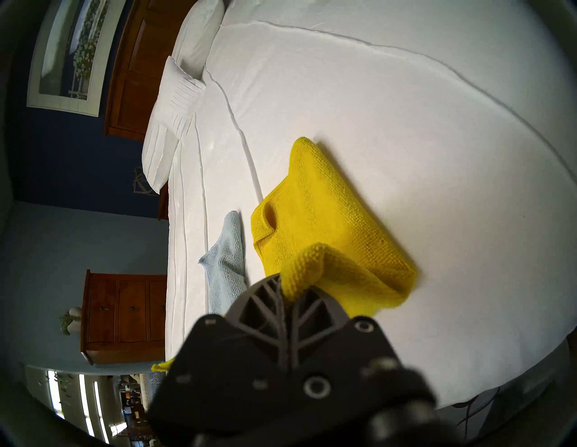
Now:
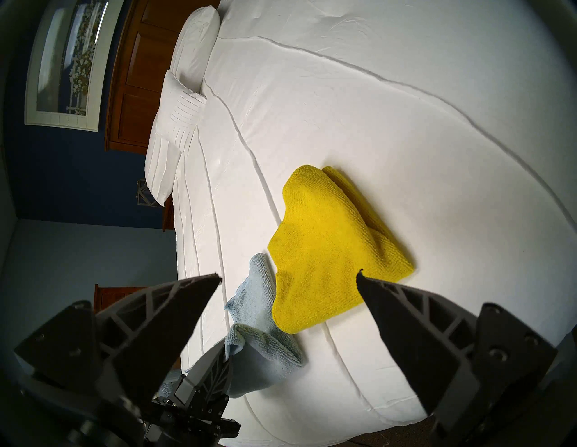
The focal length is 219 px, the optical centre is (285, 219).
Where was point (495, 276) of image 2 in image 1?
[490, 245]
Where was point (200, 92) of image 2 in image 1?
[200, 79]
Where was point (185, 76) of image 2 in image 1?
[186, 62]
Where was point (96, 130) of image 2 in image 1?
[96, 115]
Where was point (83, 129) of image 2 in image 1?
[84, 114]
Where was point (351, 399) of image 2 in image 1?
hidden
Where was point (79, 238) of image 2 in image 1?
[75, 223]
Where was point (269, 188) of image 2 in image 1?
[254, 166]
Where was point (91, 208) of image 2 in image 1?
[88, 193]
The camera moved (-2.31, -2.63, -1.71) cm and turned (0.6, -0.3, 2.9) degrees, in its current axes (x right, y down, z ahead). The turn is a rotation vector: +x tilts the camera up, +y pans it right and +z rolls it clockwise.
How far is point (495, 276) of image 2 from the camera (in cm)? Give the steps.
In image 1: (490, 245)
Lens distortion: too large to triangulate
Estimated depth ~ 11.5 cm
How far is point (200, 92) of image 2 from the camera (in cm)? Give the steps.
In image 1: (200, 79)
Lens distortion: too large to triangulate
Estimated depth ~ 107.5 cm
